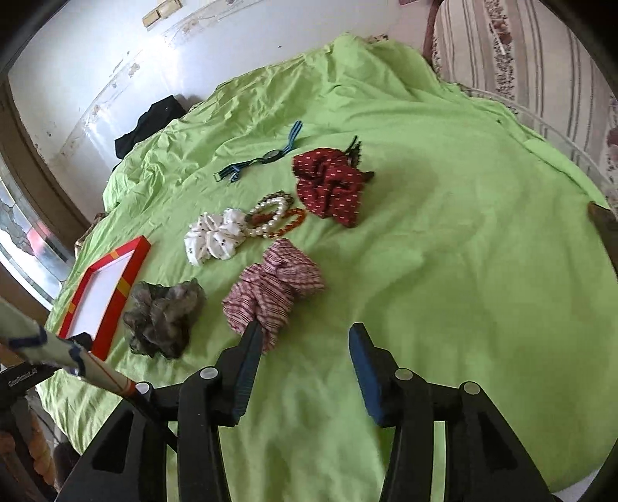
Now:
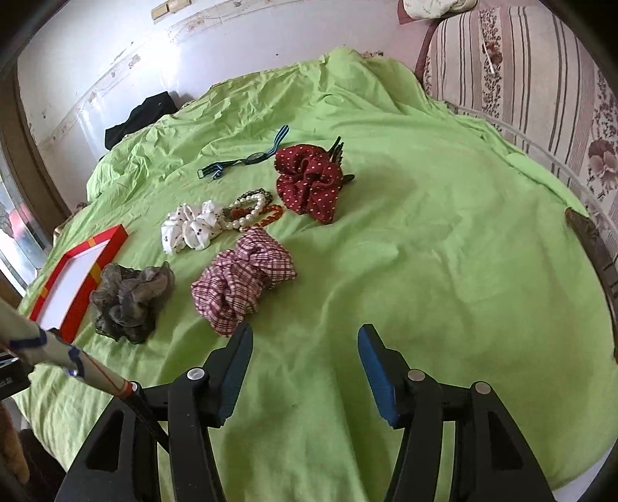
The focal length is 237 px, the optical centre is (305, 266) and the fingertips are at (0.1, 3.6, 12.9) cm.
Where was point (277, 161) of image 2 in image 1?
[295, 167]
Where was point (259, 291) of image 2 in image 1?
[290, 306]
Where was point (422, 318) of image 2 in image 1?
[450, 329]
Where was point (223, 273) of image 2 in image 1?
[252, 291]
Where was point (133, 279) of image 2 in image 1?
[164, 299]
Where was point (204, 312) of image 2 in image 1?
[237, 329]
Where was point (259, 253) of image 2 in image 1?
[286, 268]
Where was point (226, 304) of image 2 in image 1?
[259, 323]
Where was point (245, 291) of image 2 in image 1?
[276, 310]
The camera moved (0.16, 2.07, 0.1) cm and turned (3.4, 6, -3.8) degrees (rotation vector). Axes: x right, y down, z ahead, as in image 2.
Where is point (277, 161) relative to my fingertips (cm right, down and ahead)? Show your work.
Same point in image 1: (295, 167)
Lens distortion: too large to triangulate
Estimated depth ≈ 22.7 cm
Right of the camera ≈ -2.9 cm
Down from the camera ≈ -10.8 cm
Offset = (right, down, depth) - fingertips = (-2.9, -10.8, 22.7) - (0.1, 3.6, 12.9) = (-3.0, -14.4, 9.8) cm
Between the fingers? no
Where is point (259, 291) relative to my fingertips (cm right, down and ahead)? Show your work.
Same point in image 1: (290, 306)
Lens distortion: small
With the camera's turn undone = (290, 306) rotated by (-3.4, -6, 3.8) degrees = (261, 319)
Parallax in y = 319 - 291 = 28 px
Pixels from centre = 319 - 266 = 53 px
Depth = (focal length · move down - pixels from centre · move ahead) / parallax = (237 · 2.07 - 53 · 0.1) / 28 = (490.59 - 5.3) / 28 = 485.29 / 28 = 17.3 cm
Right of the camera = (x - centre x) · depth / focal length = (259 - 305) · 17.3 / 237 = -3.4 cm
Down from the camera = (y - centre y) · depth / focal length = (291 - 266) · 17.3 / 237 = 1.8 cm
Offset = (right, down, depth) - fingertips = (-3.4, 1.8, 17.3) - (0.1, 3.6, 12.9) = (-3.5, -1.8, 4.4) cm
Between the fingers? no
